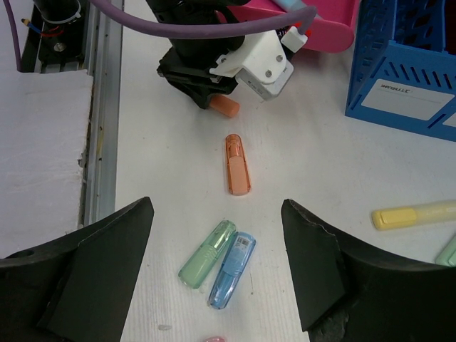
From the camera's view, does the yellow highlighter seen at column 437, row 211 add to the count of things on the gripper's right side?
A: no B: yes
B
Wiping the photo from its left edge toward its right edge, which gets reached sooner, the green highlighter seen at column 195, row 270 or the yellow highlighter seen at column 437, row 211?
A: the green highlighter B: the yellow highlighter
A
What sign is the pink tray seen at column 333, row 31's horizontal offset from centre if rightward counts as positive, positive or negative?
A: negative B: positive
B
